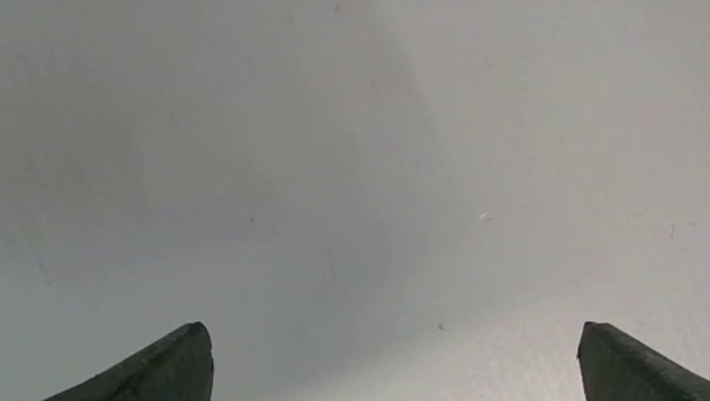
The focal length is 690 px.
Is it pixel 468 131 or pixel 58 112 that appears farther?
pixel 468 131

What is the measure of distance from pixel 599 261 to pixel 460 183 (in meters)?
0.052

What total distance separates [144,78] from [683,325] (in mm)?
181

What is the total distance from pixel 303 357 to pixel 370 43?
9.1cm

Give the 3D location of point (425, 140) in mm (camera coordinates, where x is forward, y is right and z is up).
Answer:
(202, 21, 17)

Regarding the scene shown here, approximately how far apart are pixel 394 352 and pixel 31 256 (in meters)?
0.100

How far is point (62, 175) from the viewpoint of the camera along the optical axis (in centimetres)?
18.3

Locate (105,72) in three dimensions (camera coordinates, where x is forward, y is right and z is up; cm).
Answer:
(18.7, -6.5, 3.3)

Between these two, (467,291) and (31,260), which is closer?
(31,260)

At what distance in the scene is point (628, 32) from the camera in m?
0.218

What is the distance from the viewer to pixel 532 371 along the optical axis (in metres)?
0.204

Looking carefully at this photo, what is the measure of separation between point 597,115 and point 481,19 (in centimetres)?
4.7

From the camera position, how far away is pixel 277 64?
0.195m

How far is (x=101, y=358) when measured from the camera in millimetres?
181

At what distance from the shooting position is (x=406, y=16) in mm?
204

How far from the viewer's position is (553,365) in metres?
0.205

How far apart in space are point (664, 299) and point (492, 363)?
63 millimetres

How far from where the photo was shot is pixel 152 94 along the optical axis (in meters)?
0.188

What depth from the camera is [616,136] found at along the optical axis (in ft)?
0.704

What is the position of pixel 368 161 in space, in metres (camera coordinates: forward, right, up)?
(0.198, 0.004, 0.011)
